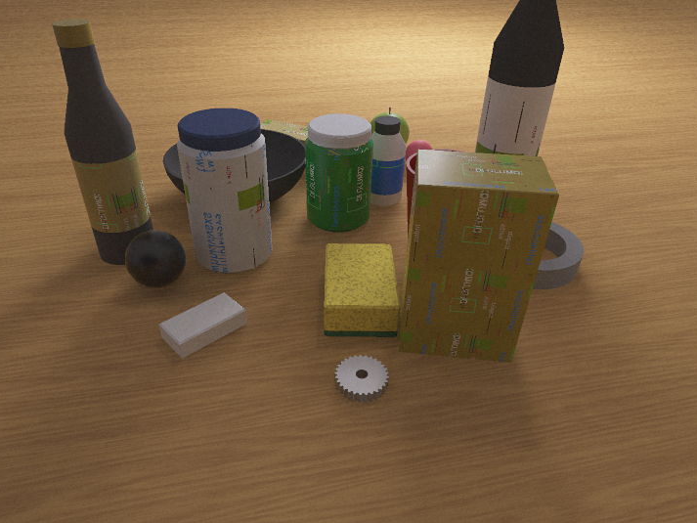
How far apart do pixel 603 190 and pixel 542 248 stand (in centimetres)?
40.5

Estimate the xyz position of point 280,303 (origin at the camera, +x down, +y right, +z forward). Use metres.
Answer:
(0.041, -0.066, 0.513)

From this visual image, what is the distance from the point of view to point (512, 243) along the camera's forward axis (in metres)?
0.390

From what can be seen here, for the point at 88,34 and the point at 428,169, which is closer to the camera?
the point at 428,169

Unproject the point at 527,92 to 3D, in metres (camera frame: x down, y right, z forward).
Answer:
(-0.187, 0.198, 0.600)

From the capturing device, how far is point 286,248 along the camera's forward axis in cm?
59.2

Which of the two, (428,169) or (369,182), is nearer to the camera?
(428,169)

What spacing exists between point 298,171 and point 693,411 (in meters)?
0.451

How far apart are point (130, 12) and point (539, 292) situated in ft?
5.426

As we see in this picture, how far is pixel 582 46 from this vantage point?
55.35 inches

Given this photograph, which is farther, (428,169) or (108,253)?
(108,253)

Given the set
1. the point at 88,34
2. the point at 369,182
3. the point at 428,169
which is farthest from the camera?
the point at 369,182

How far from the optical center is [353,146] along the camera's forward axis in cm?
56.3

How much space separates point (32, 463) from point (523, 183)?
0.392 m

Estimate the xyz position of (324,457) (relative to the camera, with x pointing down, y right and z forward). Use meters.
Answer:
(0.138, -0.017, 0.374)

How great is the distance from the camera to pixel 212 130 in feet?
1.555

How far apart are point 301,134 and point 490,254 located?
1.446 feet

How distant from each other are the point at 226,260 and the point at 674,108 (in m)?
0.919

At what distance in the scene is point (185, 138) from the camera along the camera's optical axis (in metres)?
0.475

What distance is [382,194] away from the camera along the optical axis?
66.9 cm

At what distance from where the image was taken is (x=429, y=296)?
1.395 ft

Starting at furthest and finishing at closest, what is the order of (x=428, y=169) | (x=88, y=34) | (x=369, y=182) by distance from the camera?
1. (x=369, y=182)
2. (x=88, y=34)
3. (x=428, y=169)

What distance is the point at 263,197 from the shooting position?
52.4cm
